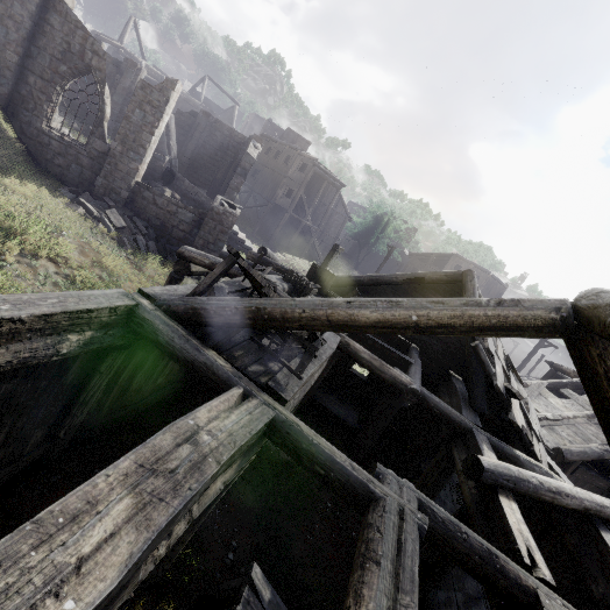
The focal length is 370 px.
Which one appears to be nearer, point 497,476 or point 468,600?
point 497,476

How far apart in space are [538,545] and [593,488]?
8.85 meters

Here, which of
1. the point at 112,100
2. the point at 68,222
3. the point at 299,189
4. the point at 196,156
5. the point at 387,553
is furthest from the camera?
the point at 299,189

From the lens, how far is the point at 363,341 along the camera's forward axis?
37.4ft

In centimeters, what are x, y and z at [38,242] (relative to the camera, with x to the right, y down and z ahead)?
(-766, -180, 1031)

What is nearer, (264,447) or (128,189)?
(264,447)

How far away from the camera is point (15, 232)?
10.1 meters

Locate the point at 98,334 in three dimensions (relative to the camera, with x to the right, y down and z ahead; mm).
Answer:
(-2737, 386, 4811)

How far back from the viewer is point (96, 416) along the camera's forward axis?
663cm

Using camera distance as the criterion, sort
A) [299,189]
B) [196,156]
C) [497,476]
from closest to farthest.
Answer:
[497,476] < [196,156] < [299,189]

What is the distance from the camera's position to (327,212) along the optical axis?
41.1 metres

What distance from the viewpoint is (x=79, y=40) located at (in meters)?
13.9

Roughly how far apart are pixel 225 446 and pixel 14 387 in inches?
109

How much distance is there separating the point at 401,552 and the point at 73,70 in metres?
18.8

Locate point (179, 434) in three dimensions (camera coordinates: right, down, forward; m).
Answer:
(-1.19, 1.22, 3.50)

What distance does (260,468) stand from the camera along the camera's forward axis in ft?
28.3

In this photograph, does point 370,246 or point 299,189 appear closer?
point 299,189

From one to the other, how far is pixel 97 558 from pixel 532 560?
5.71 metres

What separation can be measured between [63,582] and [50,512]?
0.42 m

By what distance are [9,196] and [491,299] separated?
14.3 meters

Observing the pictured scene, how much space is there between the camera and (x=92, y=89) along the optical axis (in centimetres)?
2625

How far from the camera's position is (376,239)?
181 ft

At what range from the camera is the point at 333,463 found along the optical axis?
4.61 meters
